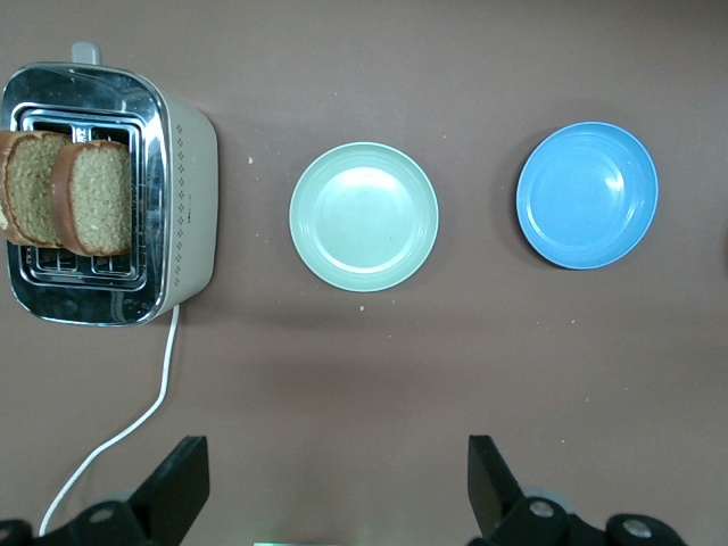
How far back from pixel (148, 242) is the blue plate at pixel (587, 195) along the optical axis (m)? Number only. 0.179
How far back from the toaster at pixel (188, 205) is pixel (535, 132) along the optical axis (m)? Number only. 0.124
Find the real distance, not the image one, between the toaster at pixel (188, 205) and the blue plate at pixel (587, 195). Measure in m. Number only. 0.522
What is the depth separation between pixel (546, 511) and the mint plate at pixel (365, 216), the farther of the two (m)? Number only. 0.507
